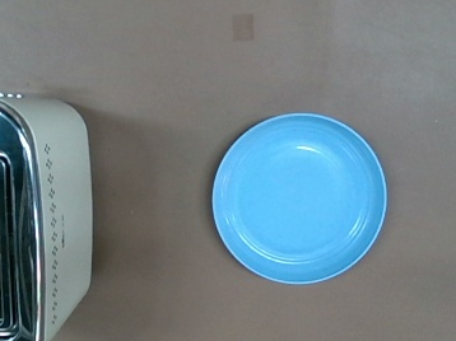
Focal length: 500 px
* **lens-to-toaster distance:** 43 centimeters.
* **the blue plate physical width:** 20 centimeters.
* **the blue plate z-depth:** 58 centimeters.
